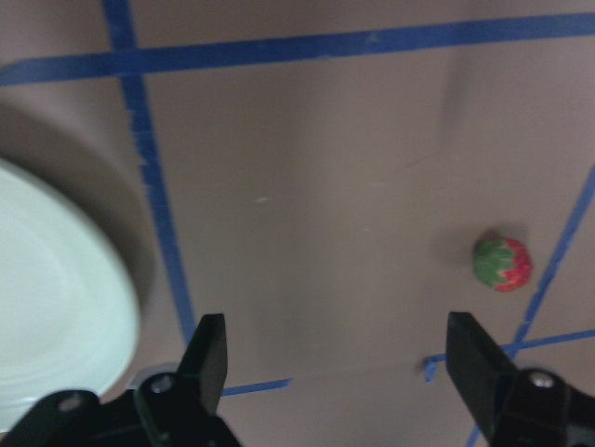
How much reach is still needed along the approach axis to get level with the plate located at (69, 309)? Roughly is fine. 7 cm
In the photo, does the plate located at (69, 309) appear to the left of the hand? yes
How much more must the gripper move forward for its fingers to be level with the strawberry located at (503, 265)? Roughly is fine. 9 cm
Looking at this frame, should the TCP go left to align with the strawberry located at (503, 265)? no
